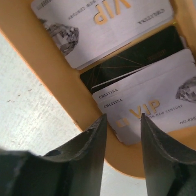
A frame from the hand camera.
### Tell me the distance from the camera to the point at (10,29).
117 millimeters

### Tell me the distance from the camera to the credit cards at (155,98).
137 millimeters

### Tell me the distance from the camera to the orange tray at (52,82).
129 millimeters

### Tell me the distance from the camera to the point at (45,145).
224 millimeters

